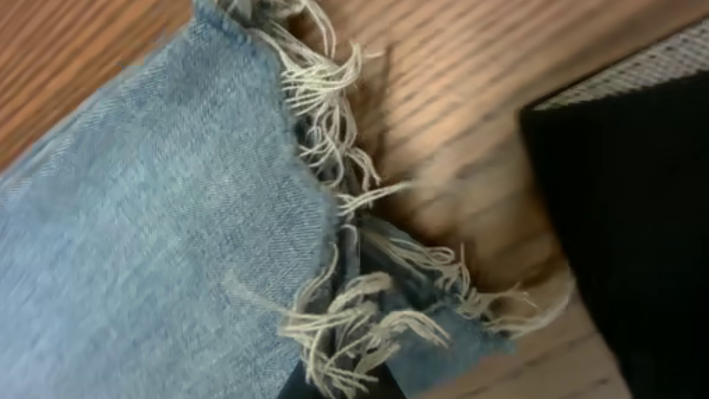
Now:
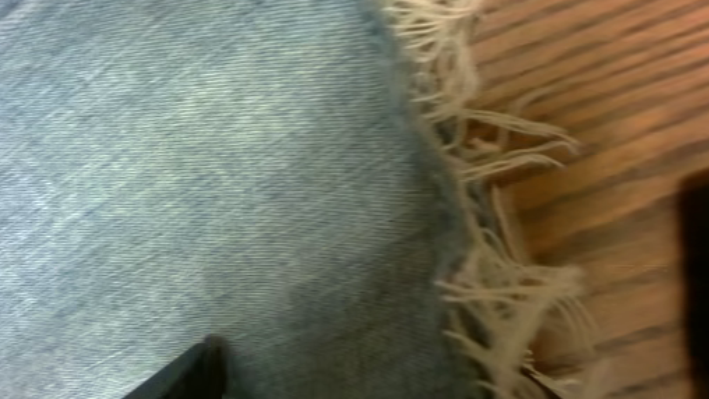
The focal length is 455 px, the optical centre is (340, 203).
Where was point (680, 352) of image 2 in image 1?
[556, 252]
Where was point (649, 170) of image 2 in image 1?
[496, 118]
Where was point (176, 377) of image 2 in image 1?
on the gripper
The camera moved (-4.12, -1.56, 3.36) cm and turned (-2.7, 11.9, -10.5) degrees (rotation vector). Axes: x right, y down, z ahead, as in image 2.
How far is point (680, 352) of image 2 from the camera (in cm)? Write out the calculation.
Match in image 1: (556, 252)
Lens distortion: small
Without the rotation = (556, 252) rotated by (2.7, -11.9, 10.5) degrees = (439, 255)
Shift in x = 439 - 680 = -241 px
Pixels from centre = 439 - 340 = 99 px
Depth = (focal length * move right - pixels from centre * move ahead) / shift = (455 * (-4.12) - 99 * 3.36) / (-241) = (-1874.6 - 332.64) / (-241) = -2207.24 / (-241) = 9.2 cm
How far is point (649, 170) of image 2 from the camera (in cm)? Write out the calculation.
Match in image 1: (496, 118)
Lens distortion: small
Without the rotation = (496, 118) rotated by (2.7, -11.9, 10.5) degrees = (411, 121)
Shift in x = 411 - 649 = -238 px
Pixels from centre = 411 - 340 = 71 px
Depth = (focal length * move right - pixels from centre * move ahead) / shift = (455 * (-4.12) - 71 * 3.36) / (-238) = (-1874.6 - 238.56) / (-238) = -2113.16 / (-238) = 8.9 cm
